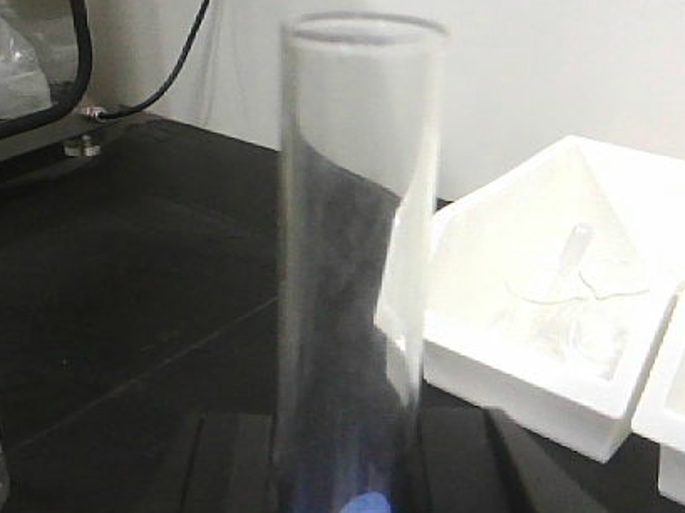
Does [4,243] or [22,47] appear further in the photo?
[22,47]

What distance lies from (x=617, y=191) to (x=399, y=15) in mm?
270

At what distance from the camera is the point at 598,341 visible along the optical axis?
0.56 meters

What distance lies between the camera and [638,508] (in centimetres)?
46.4

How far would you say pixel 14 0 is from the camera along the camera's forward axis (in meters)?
0.85

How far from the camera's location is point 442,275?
0.53 metres

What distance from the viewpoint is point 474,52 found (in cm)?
75.5

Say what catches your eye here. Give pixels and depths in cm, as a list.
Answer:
- tube [360, 259]: 9.3 cm

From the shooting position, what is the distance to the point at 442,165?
82.3 centimetres

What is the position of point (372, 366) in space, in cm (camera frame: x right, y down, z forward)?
(0.4, 1.3, 9.7)

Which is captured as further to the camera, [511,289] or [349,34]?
[511,289]

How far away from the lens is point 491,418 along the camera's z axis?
0.11 m

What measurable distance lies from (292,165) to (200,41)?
96.2cm

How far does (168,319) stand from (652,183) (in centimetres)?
38.7

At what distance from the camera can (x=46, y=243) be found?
0.79 meters

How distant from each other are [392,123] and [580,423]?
1.350 feet

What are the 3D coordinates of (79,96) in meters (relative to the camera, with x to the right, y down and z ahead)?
(-0.292, -0.178, 0.925)

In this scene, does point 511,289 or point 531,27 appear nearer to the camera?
point 511,289
